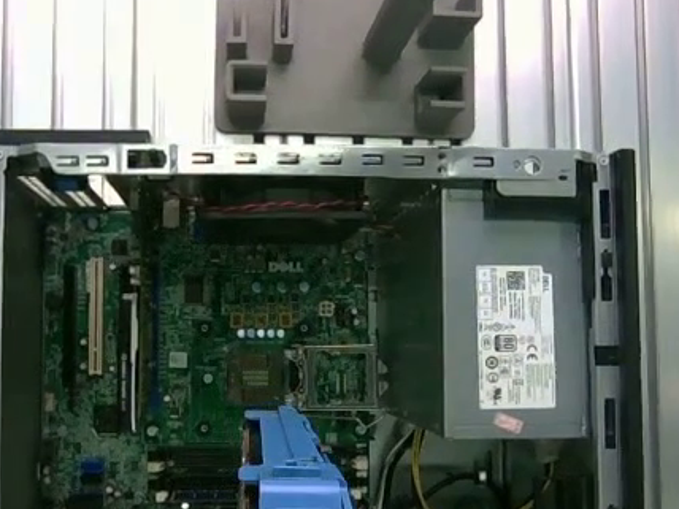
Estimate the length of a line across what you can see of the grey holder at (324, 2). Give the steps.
Actual size ≈ 19.7 cm
Opposite edges: (217, 28), (471, 31)
Size in the image = √((471 - 217)² + (31 - 28)²) = 254 px
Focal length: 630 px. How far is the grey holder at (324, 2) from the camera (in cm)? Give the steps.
Distance from the camera = focal length × actual size / size in the image = 630 × 19.7 / 254 = 48.9 cm
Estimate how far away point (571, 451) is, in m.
0.354
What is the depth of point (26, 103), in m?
0.495
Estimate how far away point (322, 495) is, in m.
0.136
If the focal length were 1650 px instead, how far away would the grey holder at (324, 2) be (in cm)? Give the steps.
Distance from the camera = focal length × actual size / size in the image = 1650 × 19.7 / 254 = 128.0 cm
